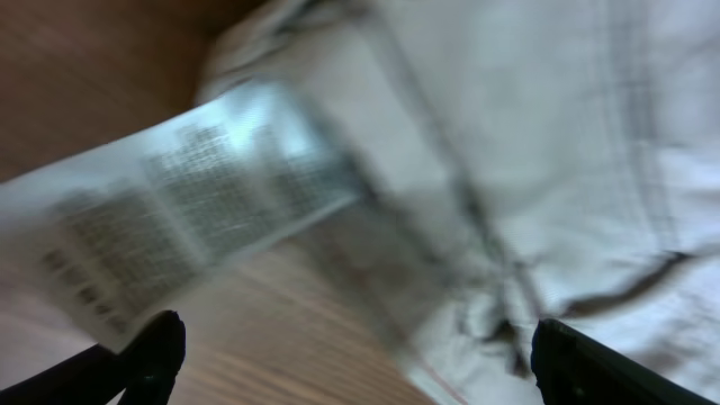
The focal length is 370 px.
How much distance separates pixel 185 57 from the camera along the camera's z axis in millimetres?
149

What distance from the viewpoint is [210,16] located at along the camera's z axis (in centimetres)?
14.9

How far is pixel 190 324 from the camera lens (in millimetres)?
176

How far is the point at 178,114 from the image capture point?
0.502 ft

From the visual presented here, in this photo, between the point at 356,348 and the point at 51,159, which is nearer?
the point at 51,159

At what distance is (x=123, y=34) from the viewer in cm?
14.0

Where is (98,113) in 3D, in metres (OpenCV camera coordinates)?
(-0.104, -0.036, 0.143)

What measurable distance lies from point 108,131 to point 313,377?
6.35 inches

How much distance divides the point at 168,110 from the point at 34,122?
0.046 metres

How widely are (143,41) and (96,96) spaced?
0.093ft

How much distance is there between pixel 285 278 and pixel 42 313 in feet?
0.335

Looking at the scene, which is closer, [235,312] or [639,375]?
[639,375]

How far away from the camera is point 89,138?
144 mm

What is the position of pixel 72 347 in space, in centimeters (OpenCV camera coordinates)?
(-12.8, 6.3, 16.0)

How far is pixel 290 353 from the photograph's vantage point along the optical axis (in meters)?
0.200

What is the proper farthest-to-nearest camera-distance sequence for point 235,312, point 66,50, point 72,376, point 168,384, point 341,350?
point 341,350 → point 235,312 → point 66,50 → point 168,384 → point 72,376

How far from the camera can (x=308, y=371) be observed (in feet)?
0.678

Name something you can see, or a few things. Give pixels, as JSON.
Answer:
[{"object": "white printed label", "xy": [192, 214]}]
